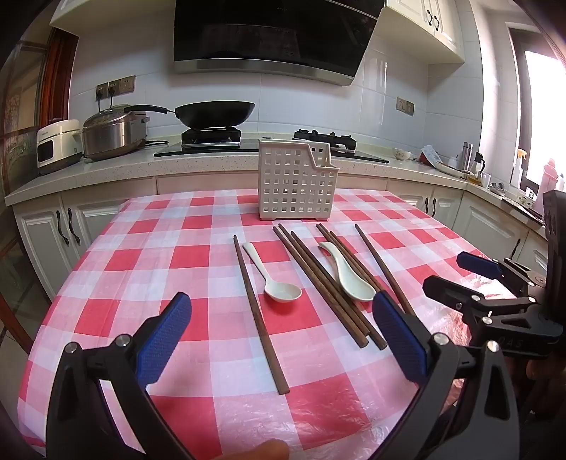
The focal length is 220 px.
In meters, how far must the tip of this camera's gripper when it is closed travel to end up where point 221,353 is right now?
0.096

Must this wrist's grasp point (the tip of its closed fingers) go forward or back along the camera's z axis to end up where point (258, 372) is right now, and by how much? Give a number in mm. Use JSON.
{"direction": "forward", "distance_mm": 24}

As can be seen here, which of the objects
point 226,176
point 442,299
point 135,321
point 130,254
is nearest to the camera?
point 442,299

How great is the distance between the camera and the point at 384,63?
3.168 ft

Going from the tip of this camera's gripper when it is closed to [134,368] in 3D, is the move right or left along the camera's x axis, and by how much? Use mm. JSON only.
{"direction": "left", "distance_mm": 54}

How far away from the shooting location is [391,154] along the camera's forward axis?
4.099 feet

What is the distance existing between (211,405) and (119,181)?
59.3 cm

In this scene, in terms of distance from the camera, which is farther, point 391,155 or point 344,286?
point 391,155

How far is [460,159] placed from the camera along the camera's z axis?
0.960 m

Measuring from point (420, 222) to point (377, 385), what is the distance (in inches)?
17.85

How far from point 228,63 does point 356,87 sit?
73.7 cm

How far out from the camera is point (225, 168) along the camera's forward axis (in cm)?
52.2

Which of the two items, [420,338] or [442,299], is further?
[442,299]

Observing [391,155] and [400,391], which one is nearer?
[400,391]

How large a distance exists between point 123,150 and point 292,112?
0.838m

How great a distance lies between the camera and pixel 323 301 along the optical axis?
0.773ft

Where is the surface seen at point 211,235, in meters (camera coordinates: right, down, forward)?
(-0.117, 0.004, 0.347)

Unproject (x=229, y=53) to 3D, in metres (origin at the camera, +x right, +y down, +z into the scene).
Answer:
(-0.235, -0.798, 0.707)

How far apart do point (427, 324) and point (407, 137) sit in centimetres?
148.8

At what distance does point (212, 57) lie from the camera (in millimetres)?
707

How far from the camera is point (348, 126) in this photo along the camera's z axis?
3.727 ft

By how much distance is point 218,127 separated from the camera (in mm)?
685

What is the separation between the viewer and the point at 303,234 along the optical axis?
0.373m

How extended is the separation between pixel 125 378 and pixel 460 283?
405 mm

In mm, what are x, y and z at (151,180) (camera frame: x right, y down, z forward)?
(-353, -141, 502)

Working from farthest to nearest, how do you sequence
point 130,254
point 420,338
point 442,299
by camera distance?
point 130,254 > point 442,299 > point 420,338

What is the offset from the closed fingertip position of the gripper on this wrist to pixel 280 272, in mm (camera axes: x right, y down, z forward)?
(-1, 16, 148)
